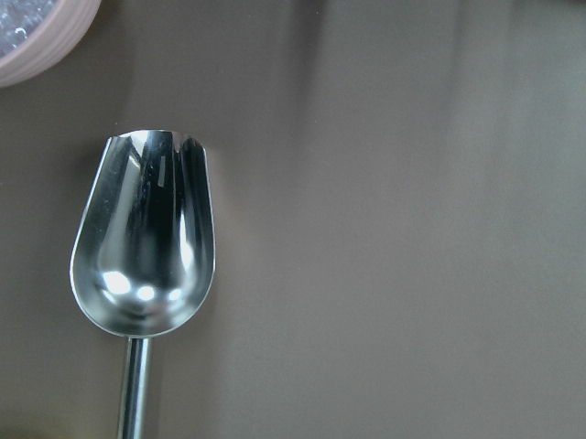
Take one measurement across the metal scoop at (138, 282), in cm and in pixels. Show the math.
Actual size ≈ 9.2 cm
Edges: (71, 264), (202, 300)
Apparent size = sqrt((202 - 71)^2 + (300 - 264)^2) = 136 px
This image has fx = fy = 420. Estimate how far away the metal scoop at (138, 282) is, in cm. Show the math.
Depth = focal length * actual size / apparent size = 420 * 9.2 / 136 = 28.4 cm
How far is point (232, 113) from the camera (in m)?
0.319
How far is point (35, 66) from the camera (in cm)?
24.8
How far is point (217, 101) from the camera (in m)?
0.318
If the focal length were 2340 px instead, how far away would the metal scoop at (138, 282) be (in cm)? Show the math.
Depth = focal length * actual size / apparent size = 2340 * 9.2 / 136 = 158.3 cm
